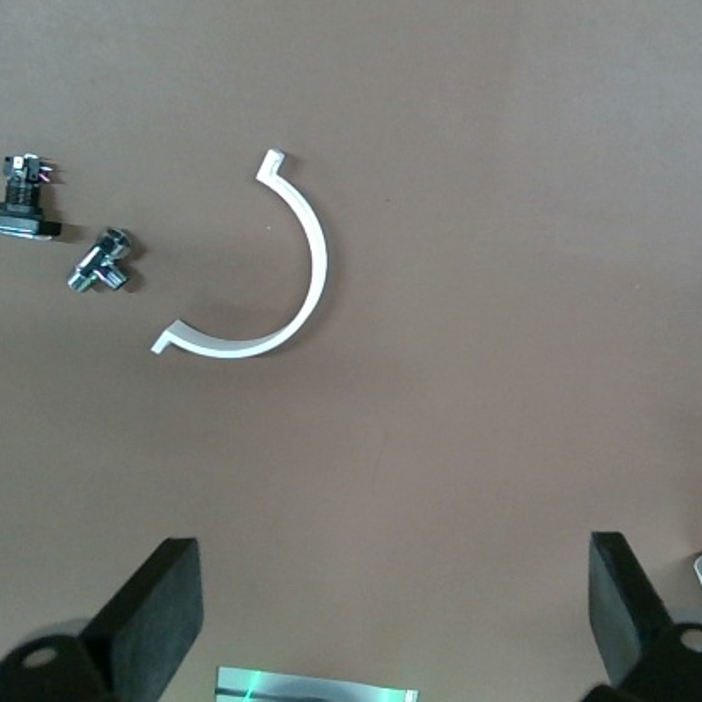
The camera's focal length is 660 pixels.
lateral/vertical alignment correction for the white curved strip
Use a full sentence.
To aim the arm at the white curved strip, jog it 20.7 centimeters left and 0.0 centimeters up.
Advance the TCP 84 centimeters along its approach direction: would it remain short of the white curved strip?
No.
